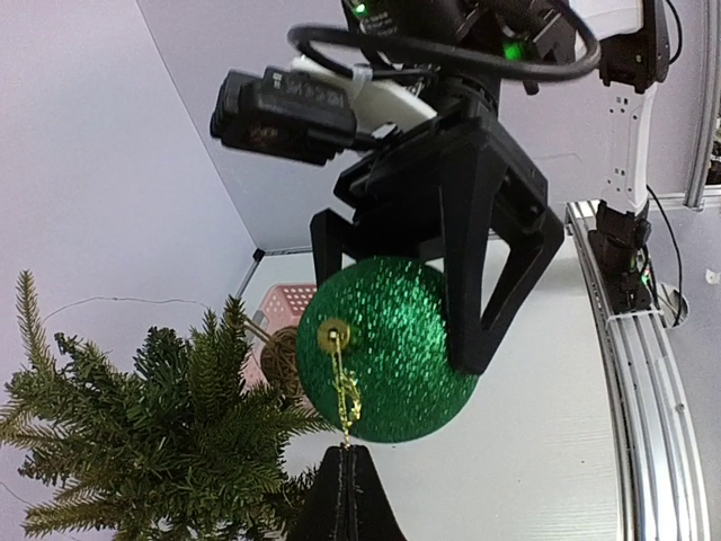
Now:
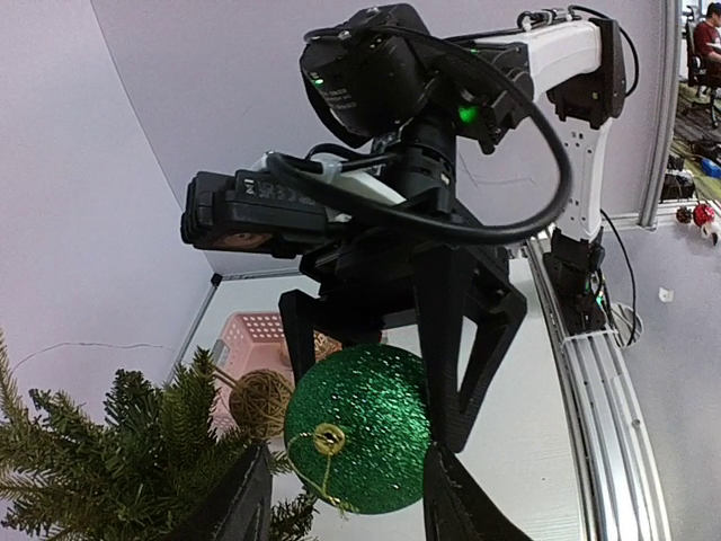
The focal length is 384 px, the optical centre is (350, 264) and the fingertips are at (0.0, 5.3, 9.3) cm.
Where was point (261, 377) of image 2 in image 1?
[295, 332]
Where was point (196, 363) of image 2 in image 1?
[227, 313]
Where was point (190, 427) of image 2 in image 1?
[217, 377]
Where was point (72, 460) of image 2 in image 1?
[95, 409]
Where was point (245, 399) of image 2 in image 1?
[276, 354]
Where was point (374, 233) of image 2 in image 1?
[405, 146]
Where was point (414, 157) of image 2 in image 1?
[453, 85]
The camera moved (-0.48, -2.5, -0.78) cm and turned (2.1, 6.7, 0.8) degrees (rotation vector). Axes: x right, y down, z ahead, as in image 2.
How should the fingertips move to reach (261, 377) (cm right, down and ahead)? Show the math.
In image 1: (295, 332)
Lens distortion: too large to triangulate
Depth by eye ~ 28.0 cm
Right of the camera ~ -6.8 cm
Down from the camera ~ 8.6 cm
Offset = (right, down, depth) - fingertips = (-6.8, 8.6, 28.0) - (0.0, 5.3, 9.3) = (-6.8, 3.3, 18.7) cm
Would closing now pinch that exact spot? no
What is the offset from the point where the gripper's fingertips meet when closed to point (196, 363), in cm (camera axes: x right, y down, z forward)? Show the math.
In image 1: (227, 313)
Lens distortion: too large to triangulate
Depth by eye ~ 24.3 cm
Right of the camera ~ -10.5 cm
Down from the camera ~ 6.8 cm
Offset = (right, down, depth) - fingertips = (-10.5, 6.8, 24.3) - (0.0, 5.3, 9.3) = (-10.5, 1.5, 15.0) cm
Would closing now pinch that exact spot? no
